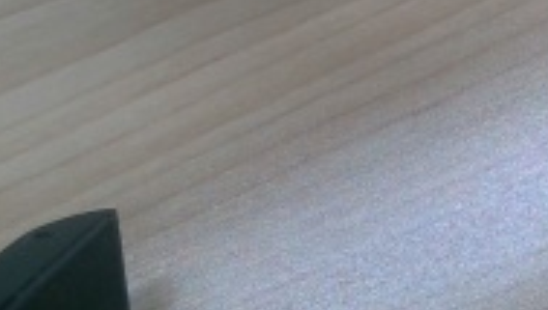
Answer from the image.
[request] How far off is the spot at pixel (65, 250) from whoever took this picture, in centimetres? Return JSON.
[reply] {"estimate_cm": 8.7}
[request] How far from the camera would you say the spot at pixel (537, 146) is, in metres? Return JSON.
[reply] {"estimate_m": 0.138}
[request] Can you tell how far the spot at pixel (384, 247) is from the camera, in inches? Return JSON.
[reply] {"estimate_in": 5.1}
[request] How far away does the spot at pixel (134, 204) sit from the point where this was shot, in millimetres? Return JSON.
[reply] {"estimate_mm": 139}
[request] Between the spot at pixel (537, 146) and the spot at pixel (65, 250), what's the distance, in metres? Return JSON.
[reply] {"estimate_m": 0.102}
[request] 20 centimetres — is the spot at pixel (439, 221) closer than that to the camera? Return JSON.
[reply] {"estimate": true}
